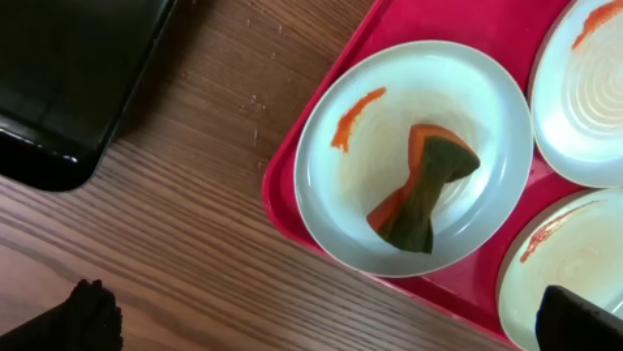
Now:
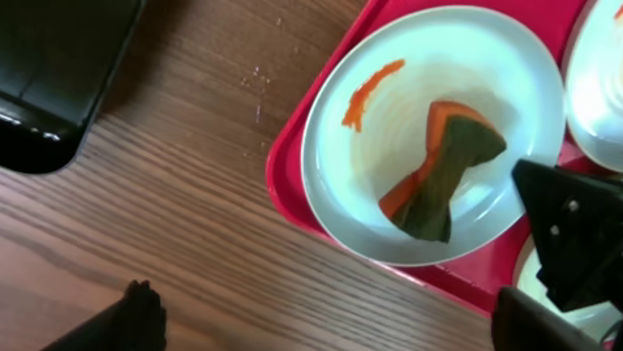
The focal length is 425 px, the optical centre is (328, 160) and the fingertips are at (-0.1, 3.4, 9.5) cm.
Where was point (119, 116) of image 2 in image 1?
[130, 141]
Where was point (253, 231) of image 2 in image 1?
[251, 246]
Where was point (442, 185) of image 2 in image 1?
[423, 200]
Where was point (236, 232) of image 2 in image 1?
[235, 247]
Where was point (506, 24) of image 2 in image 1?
[475, 55]
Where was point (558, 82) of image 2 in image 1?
[524, 106]
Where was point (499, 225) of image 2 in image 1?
[479, 237]
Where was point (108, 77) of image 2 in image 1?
[123, 106]
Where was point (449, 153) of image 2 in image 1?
[429, 170]
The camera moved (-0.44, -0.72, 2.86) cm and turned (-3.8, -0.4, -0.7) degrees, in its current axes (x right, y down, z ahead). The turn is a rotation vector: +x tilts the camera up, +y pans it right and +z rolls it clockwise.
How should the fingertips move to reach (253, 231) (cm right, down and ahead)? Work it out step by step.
Same point in image 1: (251, 246)
Lens distortion: small
Corrected for the turn = (251, 246) rotated by (3.8, 0.4, 0.7) degrees = (254, 216)
Parallax in y = 216 - 231 = -15 px
Pixels from centre = 216 - 160 = 56 px
Depth = (focal length × move down - pixels from centre × move ahead) / parallax = (425 × (-0.72) - 56 × 2.86) / (-15) = (-306 - 160.16) / (-15) = -466.16 / (-15) = 31.1 cm
Right of the camera = (x - centre x) × depth / focal length = (253 - 328) × 31.1 / 425 = -5.5 cm
Down from the camera = (y - centre y) × depth / focal length = (231 - 160) × 31.1 / 425 = 5.2 cm
From the fingertips = (right, down, depth) - fingertips = (-5.5, 5.2, 31.1) - (-0.1, 3.4, 9.5) = (-5.4, 1.8, 21.6) cm
Would the fingertips close on that exact spot? no
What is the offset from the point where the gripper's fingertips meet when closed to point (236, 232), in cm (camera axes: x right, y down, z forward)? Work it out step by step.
Same point in image 1: (235, 247)
Lens distortion: small
Corrected for the turn = (235, 247) rotated by (3.8, 0.4, 0.7) degrees = (238, 217)
Parallax in y = 217 - 232 = -15 px
Pixels from centre = 217 - 160 = 57 px
Depth = (focal length × move down - pixels from centre × move ahead) / parallax = (425 × (-0.72) - 57 × 2.86) / (-15) = (-306 - 163.02) / (-15) = -469.02 / (-15) = 31.3 cm
Right of the camera = (x - centre x) × depth / focal length = (236 - 328) × 31.3 / 425 = -6.8 cm
Down from the camera = (y - centre y) × depth / focal length = (232 - 160) × 31.3 / 425 = 5.3 cm
From the fingertips = (right, down, depth) - fingertips = (-6.8, 5.3, 31.3) - (-0.1, 3.4, 9.5) = (-6.7, 1.9, 21.8) cm
Would the fingertips close on that exact spot? no
